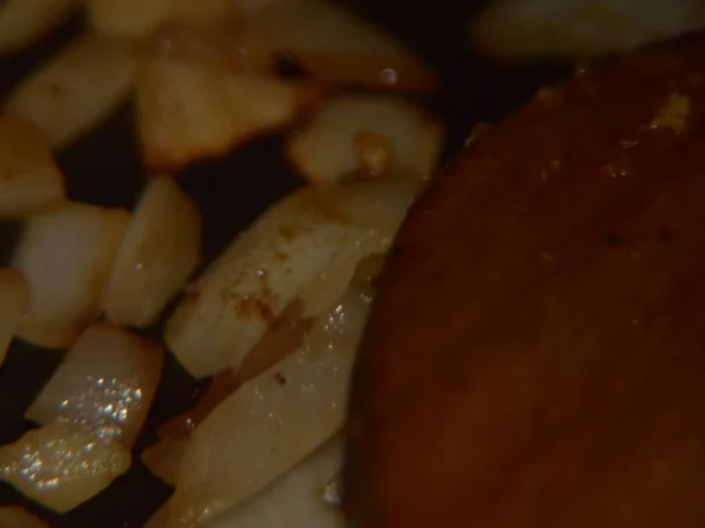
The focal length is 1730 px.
Report the depth value at the pale onion piece at pixel (285, 268). I need it in centimeters. 13.8 centimetres
What's the camera's distance to the sliced onion strip at pixel (58, 464)? I need it in centimeters. 13.5 centimetres
